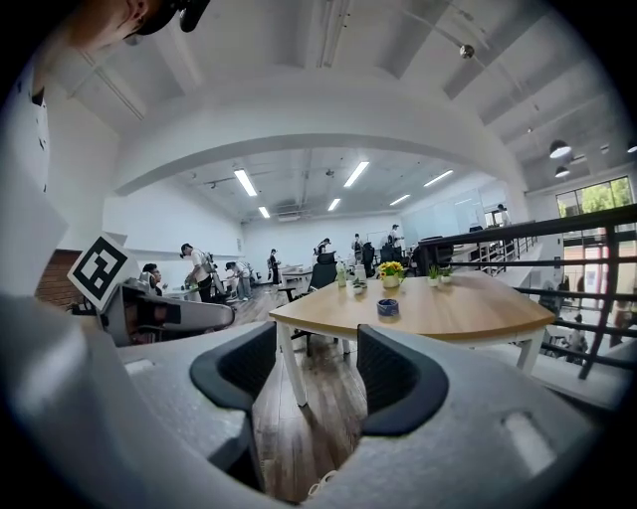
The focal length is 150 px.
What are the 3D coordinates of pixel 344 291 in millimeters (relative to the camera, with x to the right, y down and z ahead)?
(186, 274, 1021)

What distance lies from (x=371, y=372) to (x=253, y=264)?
20.467ft

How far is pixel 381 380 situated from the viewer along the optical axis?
0.062 metres

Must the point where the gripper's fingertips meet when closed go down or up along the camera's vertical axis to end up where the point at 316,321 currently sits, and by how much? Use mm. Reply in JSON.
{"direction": "down", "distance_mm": 248}

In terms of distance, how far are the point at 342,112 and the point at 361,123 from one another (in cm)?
23.2

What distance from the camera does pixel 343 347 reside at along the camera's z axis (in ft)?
4.386

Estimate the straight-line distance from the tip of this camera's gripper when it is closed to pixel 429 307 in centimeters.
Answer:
64.9

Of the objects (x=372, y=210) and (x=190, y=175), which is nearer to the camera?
(x=190, y=175)

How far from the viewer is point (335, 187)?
5.234 m

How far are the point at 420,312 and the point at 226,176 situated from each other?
432.5 cm

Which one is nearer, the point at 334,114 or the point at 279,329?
the point at 279,329

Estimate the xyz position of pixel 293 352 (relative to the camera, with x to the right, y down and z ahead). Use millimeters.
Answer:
(-147, 592, 790)

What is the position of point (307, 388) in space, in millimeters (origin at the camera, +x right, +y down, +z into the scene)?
(-87, 1071, 948)

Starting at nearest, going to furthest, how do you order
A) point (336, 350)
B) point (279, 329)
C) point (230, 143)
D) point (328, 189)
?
1. point (279, 329)
2. point (230, 143)
3. point (336, 350)
4. point (328, 189)

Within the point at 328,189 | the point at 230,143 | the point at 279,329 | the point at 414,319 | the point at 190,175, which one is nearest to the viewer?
the point at 414,319

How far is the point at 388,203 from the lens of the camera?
238.80 inches

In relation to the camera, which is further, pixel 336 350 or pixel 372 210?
pixel 372 210

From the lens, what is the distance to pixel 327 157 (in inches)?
138.01

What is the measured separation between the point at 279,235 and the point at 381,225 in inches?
166.31

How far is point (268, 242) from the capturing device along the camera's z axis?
228.77 inches

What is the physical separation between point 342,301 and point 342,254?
16.718 ft

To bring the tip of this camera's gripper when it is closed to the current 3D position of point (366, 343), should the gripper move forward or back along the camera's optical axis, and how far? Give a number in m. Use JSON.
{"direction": "back", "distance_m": 0.027}

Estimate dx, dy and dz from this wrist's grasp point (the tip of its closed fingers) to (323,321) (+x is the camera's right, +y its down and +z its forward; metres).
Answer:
(0.032, 0.243, 0.504)

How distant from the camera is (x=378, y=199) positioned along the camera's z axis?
6.096 m

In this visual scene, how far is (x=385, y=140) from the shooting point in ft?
4.461

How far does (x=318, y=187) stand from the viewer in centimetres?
509.9

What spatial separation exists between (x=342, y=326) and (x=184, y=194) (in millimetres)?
4205
